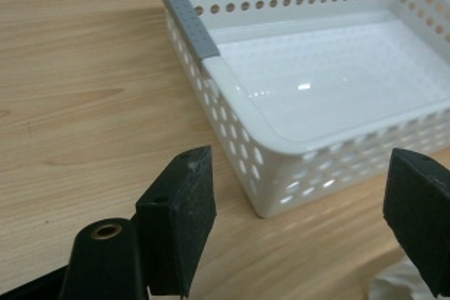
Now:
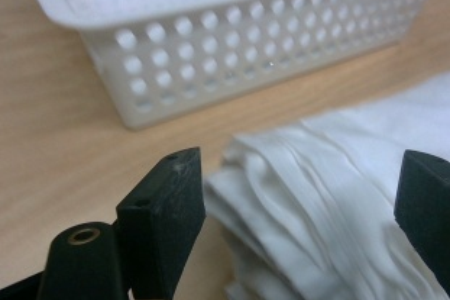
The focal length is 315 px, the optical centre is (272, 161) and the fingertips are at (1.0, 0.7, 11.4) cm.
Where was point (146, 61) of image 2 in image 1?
[313, 168]
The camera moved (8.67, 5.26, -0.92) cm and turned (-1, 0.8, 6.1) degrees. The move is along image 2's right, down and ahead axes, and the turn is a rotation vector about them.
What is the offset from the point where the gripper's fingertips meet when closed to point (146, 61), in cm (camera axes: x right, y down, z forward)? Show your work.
Match in image 1: (313, 168)
Lens distortion: small
With the camera's turn undone = (313, 168) rotated by (1, -0.8, -6.1) degrees = (309, 158)
Shift in x = 309 − 146 = 163 px
Pixels from centre = 309 − 272 = 37 px
Depth = (focal length × move right − pixels from centre × move ahead) / shift = (315 × 8.67 − 37 × (-0.92)) / 163 = (2731.05 − (-34.04)) / 163 = 2765.09 / 163 = 17.0 cm
Right of the camera = (x − centre x) × depth / focal length = (146 − 272) × 17.0 / 315 = -6.8 cm
Down from the camera = (y − centre y) × depth / focal length = (61 − 161) × 17.0 / 315 = -5.4 cm
Offset = (right, down, depth) − fingertips = (-6.8, -5.4, 17.0) − (1.0, 0.7, 11.4) = (-7.8, -6.1, 5.6) cm
Between the fingers? no
